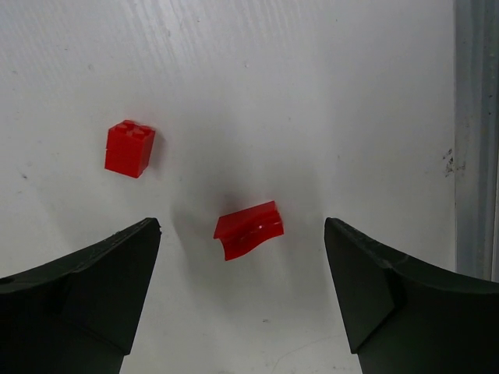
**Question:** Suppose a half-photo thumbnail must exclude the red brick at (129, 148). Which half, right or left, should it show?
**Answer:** right

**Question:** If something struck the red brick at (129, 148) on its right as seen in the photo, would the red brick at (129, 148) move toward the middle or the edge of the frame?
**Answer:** the edge

